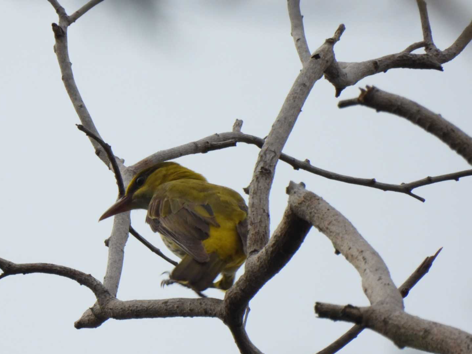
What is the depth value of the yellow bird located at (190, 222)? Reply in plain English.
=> 0.703 m.
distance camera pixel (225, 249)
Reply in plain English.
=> I'd estimate 0.664 m.
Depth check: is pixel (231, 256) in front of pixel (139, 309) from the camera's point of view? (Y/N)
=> N
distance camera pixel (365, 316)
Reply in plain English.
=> I'd say 0.390 m.
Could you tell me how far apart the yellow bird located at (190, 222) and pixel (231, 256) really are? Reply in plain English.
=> Roughly 0.049 m.
